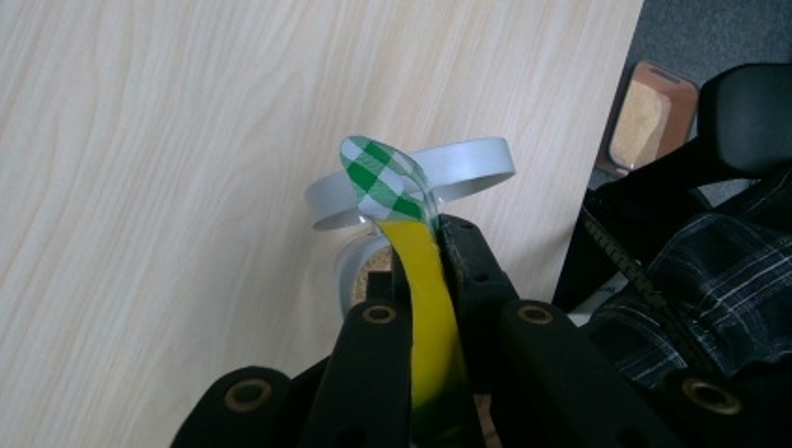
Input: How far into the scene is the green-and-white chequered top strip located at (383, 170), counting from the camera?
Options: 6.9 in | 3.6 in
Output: 3.6 in
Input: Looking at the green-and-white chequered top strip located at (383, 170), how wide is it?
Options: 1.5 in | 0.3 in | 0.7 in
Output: 0.7 in
